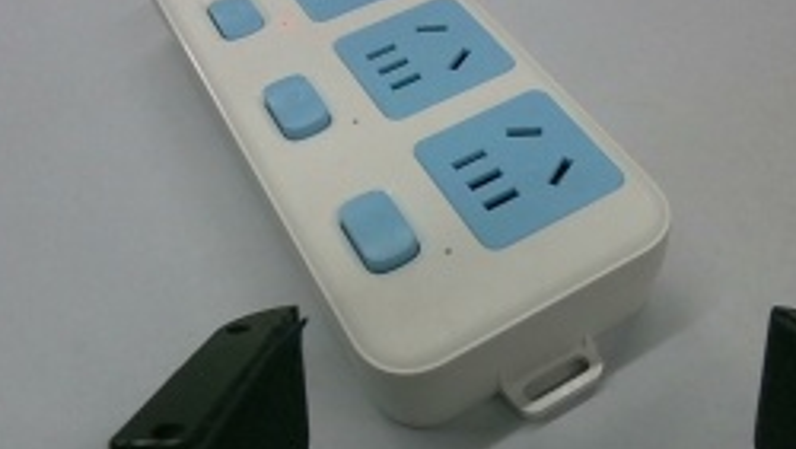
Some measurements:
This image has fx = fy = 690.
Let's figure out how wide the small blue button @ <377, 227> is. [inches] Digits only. 0.5
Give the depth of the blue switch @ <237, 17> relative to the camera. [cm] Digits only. 17.9
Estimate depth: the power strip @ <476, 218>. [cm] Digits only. 14.3
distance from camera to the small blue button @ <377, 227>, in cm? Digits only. 14.1
